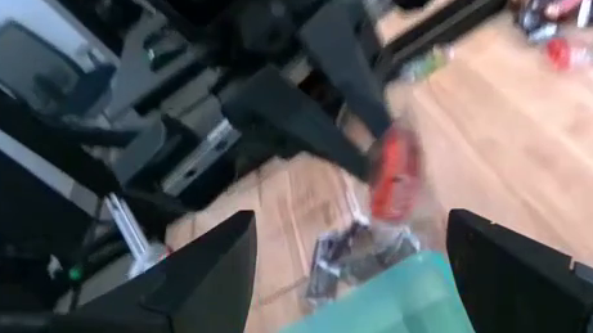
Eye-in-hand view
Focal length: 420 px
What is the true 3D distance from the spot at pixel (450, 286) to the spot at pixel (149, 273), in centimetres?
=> Approximately 36.0 cm.
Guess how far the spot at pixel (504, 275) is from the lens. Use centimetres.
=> Approximately 7.7 cm.
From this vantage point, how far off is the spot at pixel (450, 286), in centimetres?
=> Approximately 37.9 cm.
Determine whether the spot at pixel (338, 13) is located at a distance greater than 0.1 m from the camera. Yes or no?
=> Yes.
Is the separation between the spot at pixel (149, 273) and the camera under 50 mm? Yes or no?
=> No.
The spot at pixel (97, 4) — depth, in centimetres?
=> Approximately 322.0 cm.
